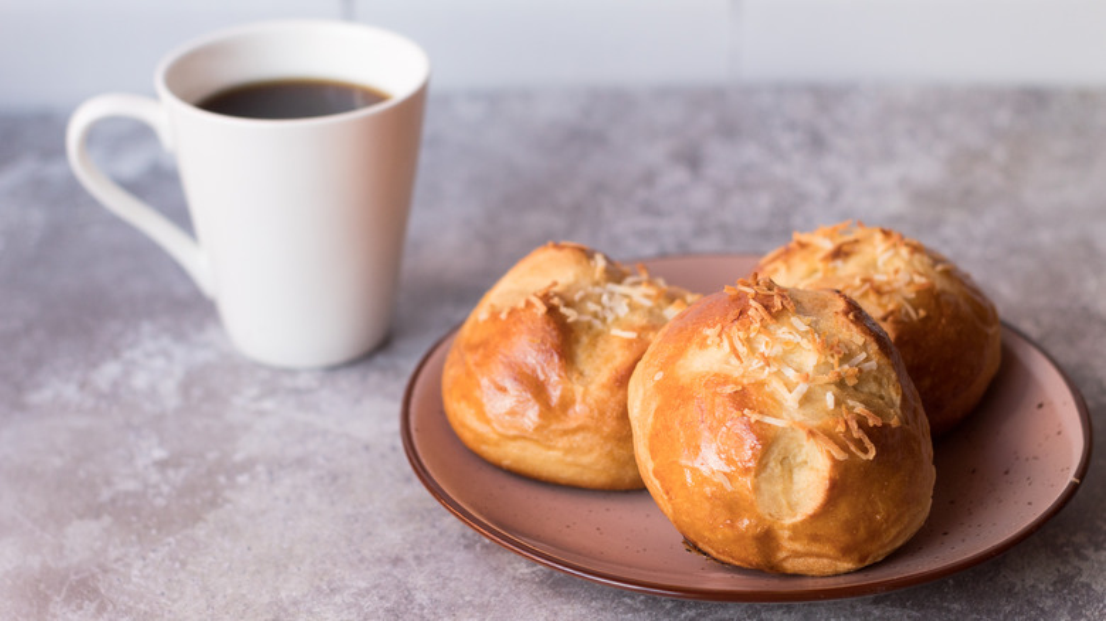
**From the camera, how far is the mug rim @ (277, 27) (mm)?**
Its depth is about 612 millimetres.

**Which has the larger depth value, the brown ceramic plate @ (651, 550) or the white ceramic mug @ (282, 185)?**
The white ceramic mug, it's more distant.

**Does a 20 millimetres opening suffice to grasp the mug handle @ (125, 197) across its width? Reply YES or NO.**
NO.

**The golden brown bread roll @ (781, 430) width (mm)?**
Looks like 85 millimetres.

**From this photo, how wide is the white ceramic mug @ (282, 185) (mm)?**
Looks like 102 millimetres.

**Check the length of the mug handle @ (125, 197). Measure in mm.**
Estimated 80 millimetres.

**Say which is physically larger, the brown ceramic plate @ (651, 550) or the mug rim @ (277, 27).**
I'd go with the brown ceramic plate.

